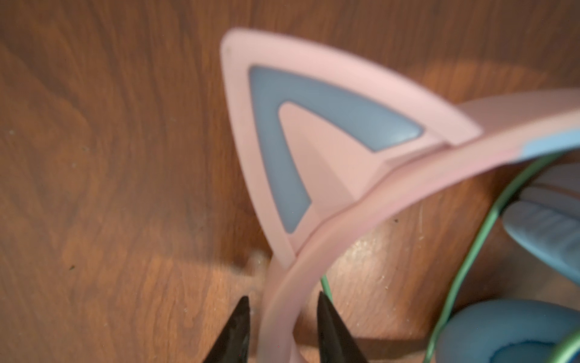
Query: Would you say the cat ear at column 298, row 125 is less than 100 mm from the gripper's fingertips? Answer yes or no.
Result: yes
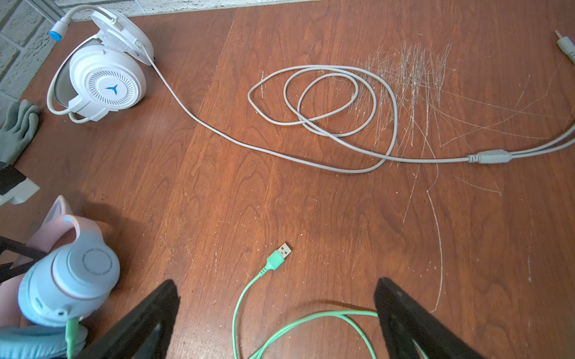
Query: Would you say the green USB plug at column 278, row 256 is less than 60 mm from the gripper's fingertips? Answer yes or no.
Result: no
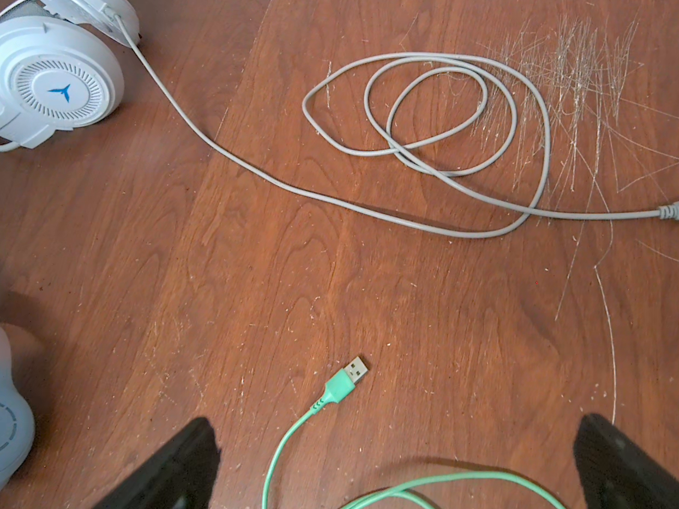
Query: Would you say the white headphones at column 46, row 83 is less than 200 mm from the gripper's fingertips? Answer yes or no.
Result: no
